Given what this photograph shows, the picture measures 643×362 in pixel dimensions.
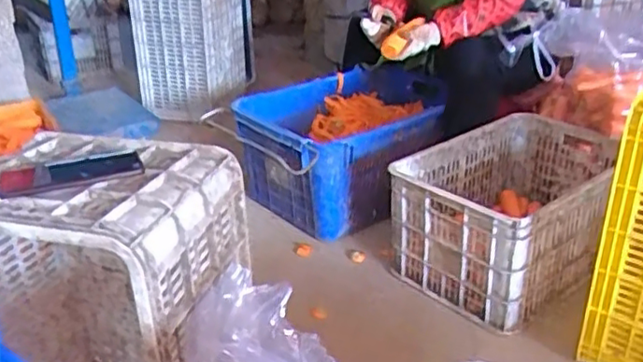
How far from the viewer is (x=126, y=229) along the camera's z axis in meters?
0.677

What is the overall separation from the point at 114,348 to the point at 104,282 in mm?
135

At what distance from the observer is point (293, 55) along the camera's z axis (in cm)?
290.2

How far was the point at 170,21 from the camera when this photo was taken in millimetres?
2254

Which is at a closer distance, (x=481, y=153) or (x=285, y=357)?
(x=285, y=357)

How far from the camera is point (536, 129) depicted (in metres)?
1.553

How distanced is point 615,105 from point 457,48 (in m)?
0.383

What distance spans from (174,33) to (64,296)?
136.5 cm

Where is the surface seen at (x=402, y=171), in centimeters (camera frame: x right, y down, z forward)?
(17.9, -2.2, 141.7)

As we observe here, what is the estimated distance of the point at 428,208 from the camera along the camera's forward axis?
1.310 meters

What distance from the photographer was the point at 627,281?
3.522 ft

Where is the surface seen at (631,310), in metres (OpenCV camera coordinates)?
(0.528, 0.221, 1.088)

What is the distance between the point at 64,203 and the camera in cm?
73.5

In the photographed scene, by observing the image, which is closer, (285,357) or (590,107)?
(285,357)

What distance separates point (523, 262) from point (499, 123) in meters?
0.416

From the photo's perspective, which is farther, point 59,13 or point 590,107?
point 59,13

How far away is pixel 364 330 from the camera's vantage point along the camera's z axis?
1343mm

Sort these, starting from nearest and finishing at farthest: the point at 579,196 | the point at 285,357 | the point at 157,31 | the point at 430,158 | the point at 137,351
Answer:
the point at 285,357 → the point at 137,351 → the point at 579,196 → the point at 430,158 → the point at 157,31

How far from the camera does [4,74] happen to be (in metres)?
1.983

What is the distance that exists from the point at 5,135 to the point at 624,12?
196.0cm

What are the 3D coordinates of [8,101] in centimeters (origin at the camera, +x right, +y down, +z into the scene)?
(-93.1, -23.8, 190.1)

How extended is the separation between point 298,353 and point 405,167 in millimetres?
750

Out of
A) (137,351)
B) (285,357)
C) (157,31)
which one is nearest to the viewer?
(285,357)
